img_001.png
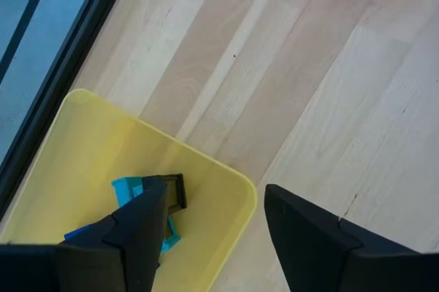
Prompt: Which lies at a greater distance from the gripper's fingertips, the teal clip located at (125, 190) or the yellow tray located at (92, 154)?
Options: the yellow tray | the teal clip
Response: the yellow tray

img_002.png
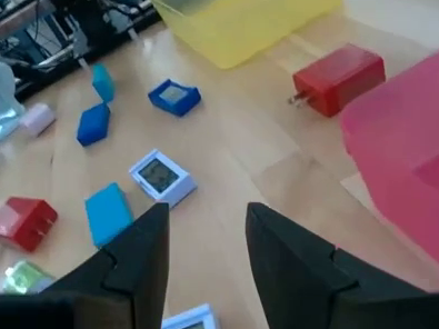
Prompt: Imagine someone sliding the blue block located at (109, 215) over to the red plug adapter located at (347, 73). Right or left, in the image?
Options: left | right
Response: right

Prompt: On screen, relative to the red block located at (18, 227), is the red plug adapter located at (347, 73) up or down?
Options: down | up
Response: up

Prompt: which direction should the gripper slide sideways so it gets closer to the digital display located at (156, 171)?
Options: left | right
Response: left

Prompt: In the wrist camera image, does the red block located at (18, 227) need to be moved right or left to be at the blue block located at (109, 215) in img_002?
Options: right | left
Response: right

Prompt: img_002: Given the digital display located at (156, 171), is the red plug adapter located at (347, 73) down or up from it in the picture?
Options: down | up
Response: up

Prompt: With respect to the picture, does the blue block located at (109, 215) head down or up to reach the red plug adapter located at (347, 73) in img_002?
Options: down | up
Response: up

